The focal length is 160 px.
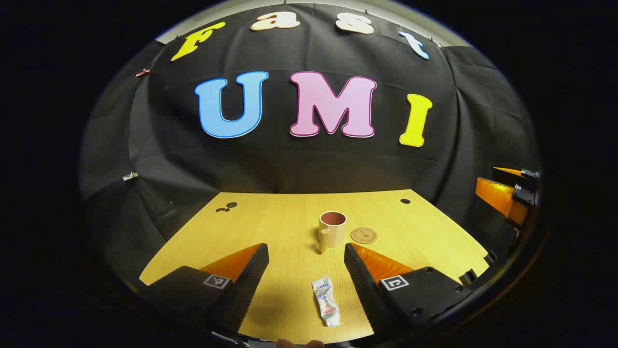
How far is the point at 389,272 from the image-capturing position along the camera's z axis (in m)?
0.079

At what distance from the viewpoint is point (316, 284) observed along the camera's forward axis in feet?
0.940

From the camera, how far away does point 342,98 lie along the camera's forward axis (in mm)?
522

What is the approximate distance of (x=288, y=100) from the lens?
0.523 m

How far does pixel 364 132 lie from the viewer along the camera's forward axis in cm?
59.8

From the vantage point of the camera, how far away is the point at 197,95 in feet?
1.470

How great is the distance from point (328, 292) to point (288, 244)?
211mm

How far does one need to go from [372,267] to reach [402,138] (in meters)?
0.710

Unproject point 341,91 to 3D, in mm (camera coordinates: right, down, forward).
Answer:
(130, -389, 505)

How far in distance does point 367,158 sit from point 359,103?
28.2cm

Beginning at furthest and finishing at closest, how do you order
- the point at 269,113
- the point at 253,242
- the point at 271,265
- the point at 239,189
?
1. the point at 239,189
2. the point at 269,113
3. the point at 253,242
4. the point at 271,265

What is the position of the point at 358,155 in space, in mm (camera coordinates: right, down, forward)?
(224, -119, 658)

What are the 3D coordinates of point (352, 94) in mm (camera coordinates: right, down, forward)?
(178, -383, 511)

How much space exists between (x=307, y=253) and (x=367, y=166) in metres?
0.510

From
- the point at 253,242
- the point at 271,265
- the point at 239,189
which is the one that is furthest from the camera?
the point at 239,189

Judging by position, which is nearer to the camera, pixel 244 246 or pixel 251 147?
pixel 244 246

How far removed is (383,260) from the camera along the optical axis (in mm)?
100

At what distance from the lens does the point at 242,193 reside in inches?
29.37

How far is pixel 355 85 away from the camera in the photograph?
49.1 cm

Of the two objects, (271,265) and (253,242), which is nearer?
(271,265)

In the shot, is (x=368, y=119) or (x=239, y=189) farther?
(x=239, y=189)

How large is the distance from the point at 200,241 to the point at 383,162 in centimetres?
84.0

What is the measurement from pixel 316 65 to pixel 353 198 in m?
0.692
